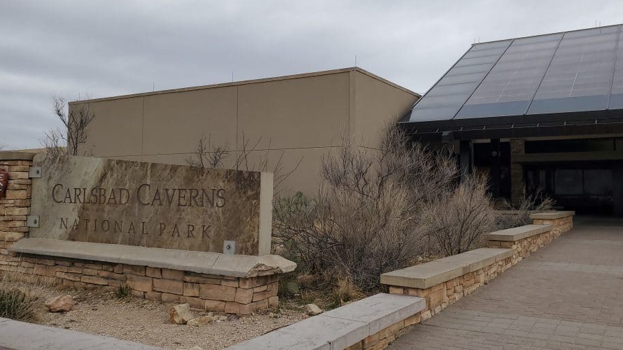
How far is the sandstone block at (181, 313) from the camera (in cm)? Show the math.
Endpoints: (169, 313), (192, 313)
Actual size ≈ 27.9 cm
Size in pixels = 192 - 169 = 23 px
Focal length ≈ 530 px
Distance from the camera = focal length * actual size / size in pixels = 530 * 27.9 / 23 = 642.9 cm
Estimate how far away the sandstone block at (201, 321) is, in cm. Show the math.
Endpoints: (186, 324), (212, 317)
Actual size ≈ 32.8 cm
Size in pixels = sqrt((212 - 186)^2 + (324 - 317)^2) = 27 px
Distance from the camera = focal length * actual size / size in pixels = 530 * 32.8 / 27 = 643.9 cm
